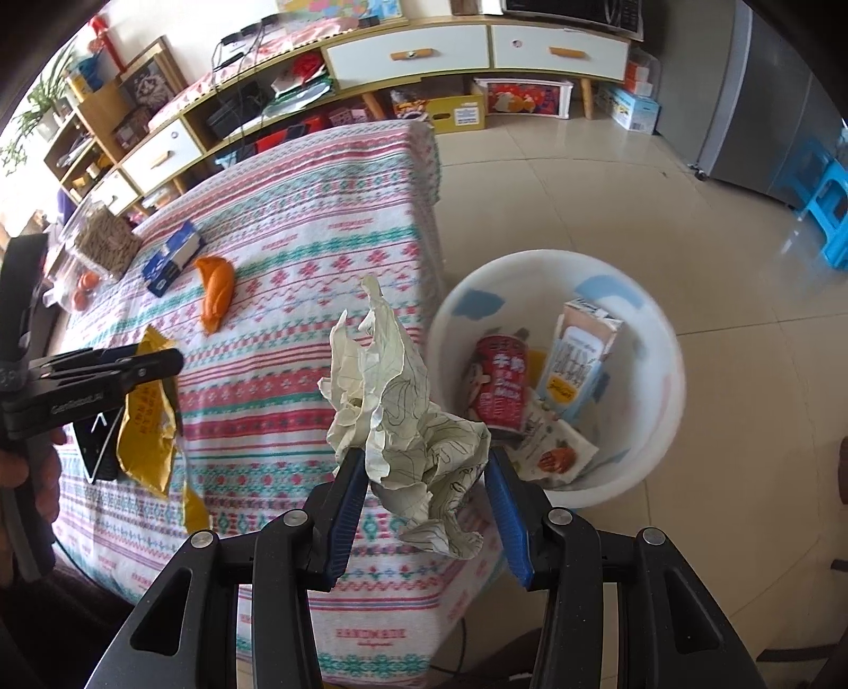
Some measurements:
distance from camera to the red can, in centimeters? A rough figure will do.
26 cm.

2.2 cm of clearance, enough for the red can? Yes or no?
No.

